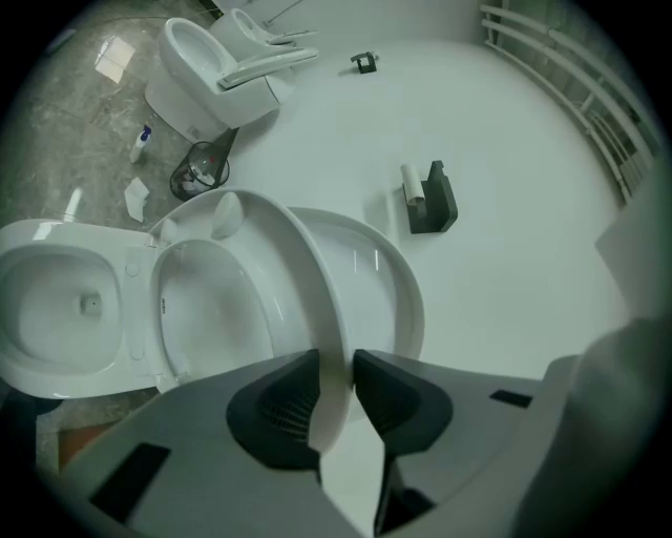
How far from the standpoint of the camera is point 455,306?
366 mm

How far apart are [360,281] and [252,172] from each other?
0.807 meters

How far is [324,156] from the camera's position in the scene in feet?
1.810

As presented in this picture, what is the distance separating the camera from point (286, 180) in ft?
1.932

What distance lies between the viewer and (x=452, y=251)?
386mm

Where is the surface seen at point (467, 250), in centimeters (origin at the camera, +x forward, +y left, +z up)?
(37.2, -36.8, 6.1)

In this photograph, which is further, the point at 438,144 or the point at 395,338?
the point at 438,144

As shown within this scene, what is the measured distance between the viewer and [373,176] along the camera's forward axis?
1.579 ft

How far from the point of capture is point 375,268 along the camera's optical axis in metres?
0.248

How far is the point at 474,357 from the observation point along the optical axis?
12.94 inches

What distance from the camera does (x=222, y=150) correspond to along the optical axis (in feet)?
2.716

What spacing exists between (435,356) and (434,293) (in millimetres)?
174

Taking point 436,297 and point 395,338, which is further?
point 436,297

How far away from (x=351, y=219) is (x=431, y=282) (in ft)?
1.010

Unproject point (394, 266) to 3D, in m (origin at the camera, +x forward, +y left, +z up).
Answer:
(0.239, -0.089, 0.009)

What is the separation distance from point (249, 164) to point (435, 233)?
0.928 meters

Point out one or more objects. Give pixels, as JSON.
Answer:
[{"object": "raised toilet seat", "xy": [306, 263]}]
